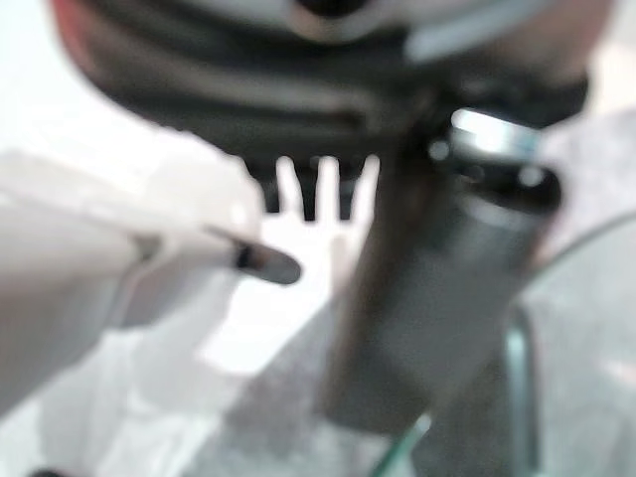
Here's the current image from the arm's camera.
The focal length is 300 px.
Q: Is point (303, 461) or is point (536, 60) the farther one from the camera?
A: point (303, 461)
Q: Point (493, 404) closer than point (157, 82)?
A: no
Q: From this vantage point, how far off is point (139, 22)?
A: 1.5 inches
